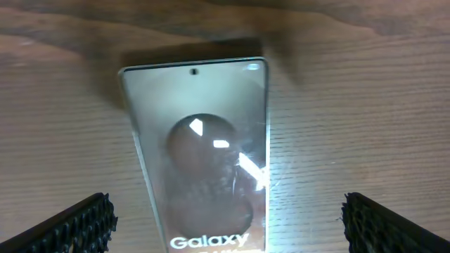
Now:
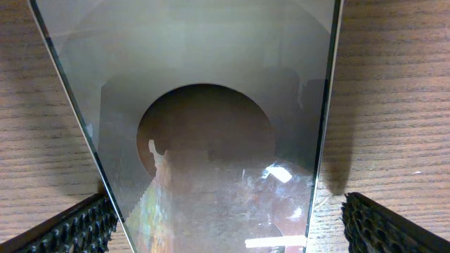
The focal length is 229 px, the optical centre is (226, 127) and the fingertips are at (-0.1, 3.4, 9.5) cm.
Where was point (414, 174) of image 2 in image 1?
[331, 164]
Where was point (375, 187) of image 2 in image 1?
[308, 173]
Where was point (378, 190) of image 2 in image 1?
[311, 174]
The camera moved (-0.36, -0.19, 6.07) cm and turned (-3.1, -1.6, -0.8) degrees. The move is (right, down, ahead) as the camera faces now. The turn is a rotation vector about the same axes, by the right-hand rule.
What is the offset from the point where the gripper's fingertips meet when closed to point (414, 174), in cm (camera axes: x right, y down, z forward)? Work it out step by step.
Same point in image 1: (331, 164)
Lens distortion: small
Corrected for the turn = (331, 164) rotated by (3.1, 1.6, 0.8) degrees = (338, 153)
Disparity in x = 338 - 414 = -76 px
Pixels from centre = 338 - 226 = 112 px
Depth = (focal length × move right - pixels from centre × move ahead) / disparity = (229 × (-0.36) - 112 × 6.07) / (-76) = (-82.44 - 679.84) / (-76) = -762.28 / (-76) = 10.0 cm
Right of the camera = (x - centre x) × depth / focal length = (414 - 226) × 10.0 / 229 = 8.2 cm
Down from the camera = (y - centre y) × depth / focal length = (174 - 127) × 10.0 / 229 = 2.1 cm
From the fingertips = (right, down, depth) - fingertips = (8.2, 2.1, 10.0) - (-0.1, 3.4, 9.5) = (8.3, -1.3, 0.5) cm
Between the fingers? no
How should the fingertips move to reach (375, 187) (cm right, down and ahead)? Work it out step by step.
Same point in image 1: (308, 173)
Lens distortion: small
Corrected for the turn = (308, 173) rotated by (3.1, 1.6, 0.8) degrees = (314, 162)
Disparity in x = 314 - 375 = -61 px
Pixels from centre = 314 - 226 = 88 px
Depth = (focal length × move right - pixels from centre × move ahead) / disparity = (229 × (-0.36) - 88 × 6.07) / (-61) = (-82.44 - 534.16) / (-61) = -616.6 / (-61) = 10.1 cm
Right of the camera = (x - centre x) × depth / focal length = (375 - 226) × 10.1 / 229 = 6.6 cm
Down from the camera = (y - centre y) × depth / focal length = (187 - 127) × 10.1 / 229 = 2.6 cm
From the fingertips = (right, down, depth) - fingertips = (6.6, 2.6, 10.1) - (-0.1, 3.4, 9.5) = (6.7, -0.8, 0.6) cm
Between the fingers? no
